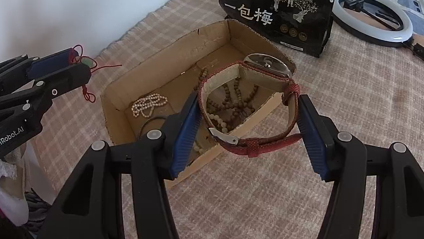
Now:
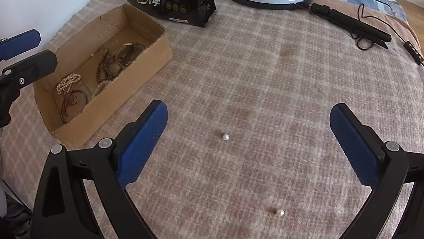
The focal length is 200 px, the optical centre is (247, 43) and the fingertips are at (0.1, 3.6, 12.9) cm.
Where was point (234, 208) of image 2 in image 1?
out of view
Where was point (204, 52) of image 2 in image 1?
[325, 91]
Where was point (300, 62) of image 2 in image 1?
[409, 111]
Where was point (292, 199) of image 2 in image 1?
out of view
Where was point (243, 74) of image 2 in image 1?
[364, 121]
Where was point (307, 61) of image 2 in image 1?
[414, 109]
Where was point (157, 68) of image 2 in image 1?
[275, 106]
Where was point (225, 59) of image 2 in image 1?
[347, 102]
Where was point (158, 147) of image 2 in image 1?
[278, 198]
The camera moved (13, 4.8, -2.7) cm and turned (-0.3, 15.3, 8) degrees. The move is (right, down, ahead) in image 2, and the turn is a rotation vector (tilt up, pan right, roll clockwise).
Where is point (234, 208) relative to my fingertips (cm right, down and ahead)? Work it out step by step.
Match in image 1: out of view, so can't triangulate
Depth: about 17.5 cm
Right of the camera: about -1.5 cm
Down from the camera: about 19.2 cm
Offset = (right, down, depth) - fingertips = (-1.5, 19.2, 17.5) - (0.1, 3.6, 12.9) = (-1.6, 15.6, 4.6) cm
Between the fingers? no
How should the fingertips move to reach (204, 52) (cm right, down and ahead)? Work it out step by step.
Match in image 1: (325, 91)
Lens distortion: too large to triangulate
Depth: about 35.7 cm
Right of the camera = (x - centre x) * depth / focal length = (204 - 247) * 35.7 / 200 = -7.7 cm
Down from the camera = (y - centre y) * depth / focal length = (52 - 43) * 35.7 / 200 = 1.6 cm
Offset = (right, down, depth) - fingertips = (-7.7, 1.6, 35.7) - (0.1, 3.6, 12.9) = (-7.8, -2.0, 22.8) cm
Between the fingers? no
